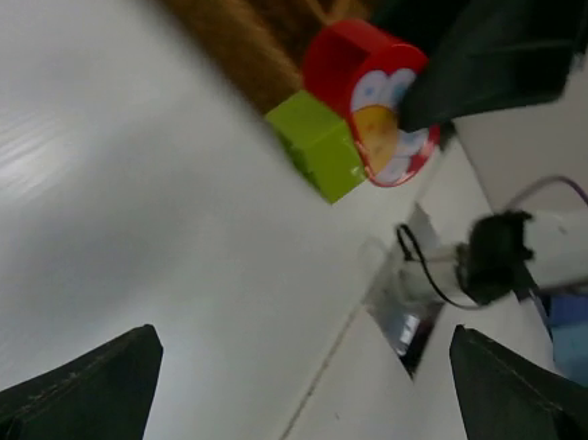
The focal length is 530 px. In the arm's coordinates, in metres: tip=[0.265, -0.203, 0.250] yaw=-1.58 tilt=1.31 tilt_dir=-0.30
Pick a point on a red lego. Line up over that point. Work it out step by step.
Red lego: at (361, 71)
Where the gripper would land: (8, 393)
Offset right in the image ≈ 0.012 m
Offset up in the image ≈ 0.090 m
Image right, in the arm's axes = (cos(yaw), sin(yaw)) = (cos(-1.58), sin(-1.58)) = (-0.009, -1.000)
Image up, in the arm's axes = (-sin(yaw), cos(yaw)) = (1.000, -0.009)
Move = offset right × image right + offset up × image up = 0.012 × (-0.009, -1.000) + 0.090 × (1.000, -0.009) = (0.090, -0.013) m
Goal = tip + move = (0.265, -0.203) + (0.090, -0.013) = (0.355, -0.216) m
Length of the move = √(0.090² + (-0.013)²) = 0.091 m
Already lined up (within 0.02 m)? 0.091 ≥ 0.02, so no
